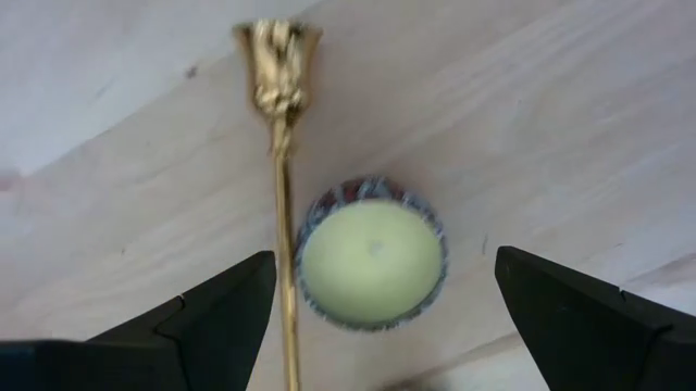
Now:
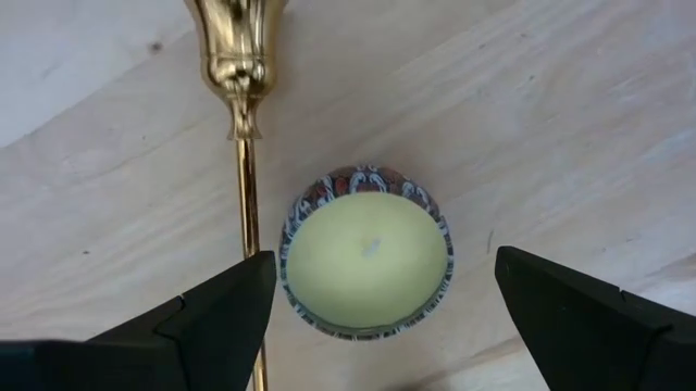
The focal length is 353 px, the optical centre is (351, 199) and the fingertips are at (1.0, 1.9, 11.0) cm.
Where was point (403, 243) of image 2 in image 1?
[403, 246]
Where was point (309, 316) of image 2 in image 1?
[321, 309]
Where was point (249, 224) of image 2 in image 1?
[286, 228]
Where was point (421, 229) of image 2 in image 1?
[418, 234]
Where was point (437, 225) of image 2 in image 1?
[433, 231]
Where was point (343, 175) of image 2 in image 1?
[353, 185]
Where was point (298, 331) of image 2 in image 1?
[313, 322]
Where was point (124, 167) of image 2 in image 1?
[160, 175]
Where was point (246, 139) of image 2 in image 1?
[284, 155]
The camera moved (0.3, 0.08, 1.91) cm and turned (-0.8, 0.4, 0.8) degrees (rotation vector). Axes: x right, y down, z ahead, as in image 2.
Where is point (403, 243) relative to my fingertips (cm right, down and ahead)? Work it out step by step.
In image 1: (403, 246)
Lens distortion: small
Without the rotation = (403, 246) rotated by (0.8, -0.4, -0.8) degrees = (401, 240)
Shift in y = 240 - 243 = -3 px, too small to triangulate
Estimated depth ~ 11.9 cm
Right of the camera = (x - centre x) * depth / focal length = (403 - 351) * 11.9 / 353 = 1.8 cm
Down from the camera = (y - centre y) * depth / focal length = (243 - 199) * 11.9 / 353 = 1.5 cm
From the fingertips = (right, down, depth) - fingertips = (1.8, 1.5, 11.9) - (1.0, 1.9, 11.0) = (0.8, -0.4, 0.9) cm
Between the fingers? maybe
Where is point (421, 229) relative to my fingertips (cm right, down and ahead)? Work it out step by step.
In image 1: (418, 234)
Lens distortion: small
Without the rotation = (418, 234) rotated by (0.8, -0.4, -0.8) degrees = (416, 228)
Shift in x = 416 - 421 = -5 px, too small to triangulate
Estimated depth ~ 11.7 cm
Right of the camera = (x - centre x) * depth / focal length = (421 - 351) * 11.7 / 353 = 2.3 cm
Down from the camera = (y - centre y) * depth / focal length = (229 - 199) * 11.7 / 353 = 1.0 cm
From the fingertips = (right, down, depth) - fingertips = (2.3, 1.0, 11.7) - (1.0, 1.9, 11.0) = (1.3, -0.9, 0.7) cm
Between the fingers? maybe
